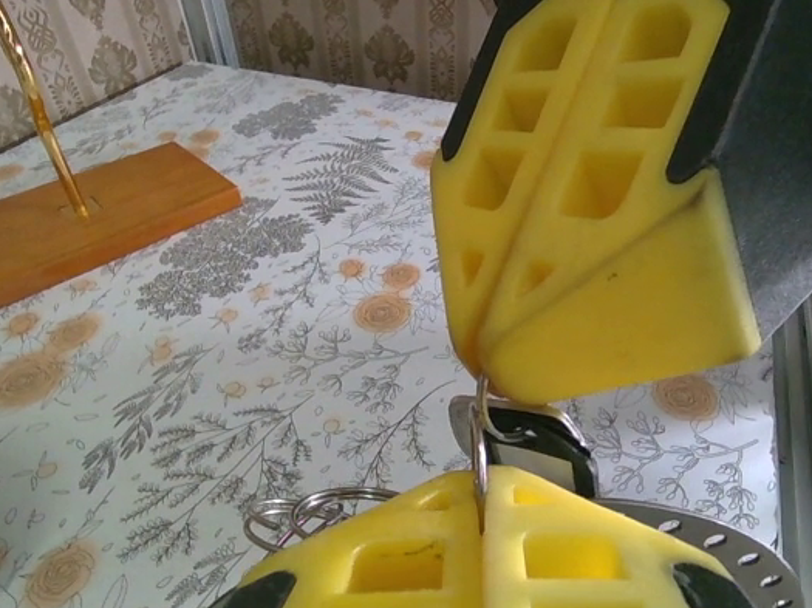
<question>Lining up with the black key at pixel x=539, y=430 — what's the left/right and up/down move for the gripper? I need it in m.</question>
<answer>Right 0.009 metres, up 0.006 metres</answer>
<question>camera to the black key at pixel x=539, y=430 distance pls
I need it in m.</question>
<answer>Around 0.100 metres</answer>
